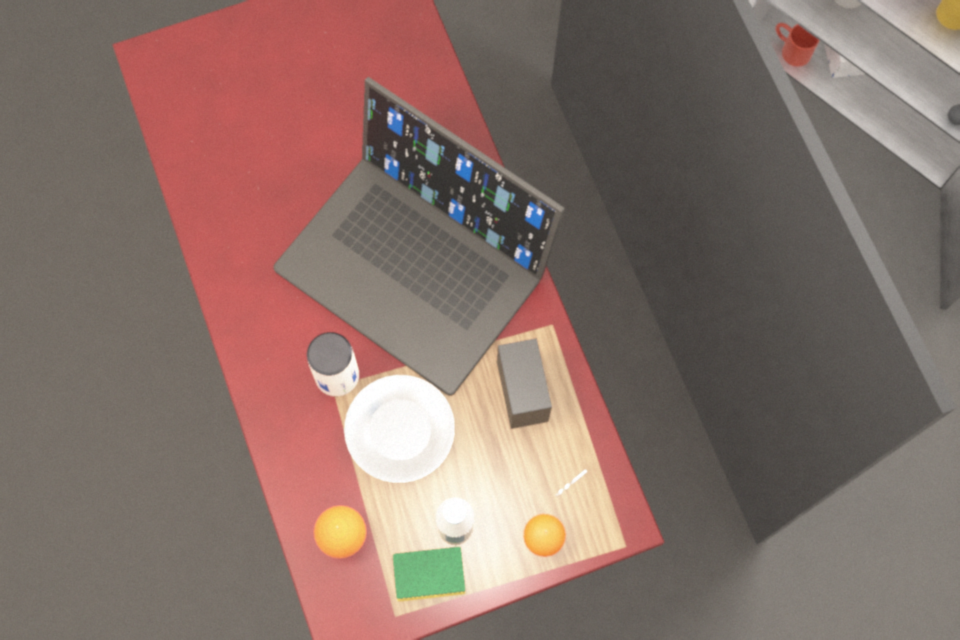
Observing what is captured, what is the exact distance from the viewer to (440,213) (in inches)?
81.24

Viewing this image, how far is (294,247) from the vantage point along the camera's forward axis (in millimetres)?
2043

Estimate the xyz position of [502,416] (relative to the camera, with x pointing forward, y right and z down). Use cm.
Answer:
(197.4, 3.4, 14.6)

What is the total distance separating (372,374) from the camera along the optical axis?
199.3 cm

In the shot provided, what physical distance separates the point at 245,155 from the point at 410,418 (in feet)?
1.684

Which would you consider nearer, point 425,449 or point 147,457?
point 425,449

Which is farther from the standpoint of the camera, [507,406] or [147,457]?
[147,457]

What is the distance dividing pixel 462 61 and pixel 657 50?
0.884m

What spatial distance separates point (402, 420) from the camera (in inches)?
77.43

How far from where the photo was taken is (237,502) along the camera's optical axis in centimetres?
264.2

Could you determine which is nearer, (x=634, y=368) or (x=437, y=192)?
(x=437, y=192)

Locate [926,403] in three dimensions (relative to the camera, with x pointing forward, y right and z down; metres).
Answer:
(1.634, 0.557, 0.104)

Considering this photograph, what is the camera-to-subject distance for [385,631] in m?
1.874

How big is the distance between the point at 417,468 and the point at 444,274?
30.8 centimetres

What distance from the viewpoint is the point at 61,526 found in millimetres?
2623

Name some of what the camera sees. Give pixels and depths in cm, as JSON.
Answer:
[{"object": "sponge", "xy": [429, 573], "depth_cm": 186.1}, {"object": "laptop", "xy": [424, 244], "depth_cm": 204.7}]

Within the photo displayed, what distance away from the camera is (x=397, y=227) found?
2.055m

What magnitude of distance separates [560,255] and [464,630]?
32.04 inches
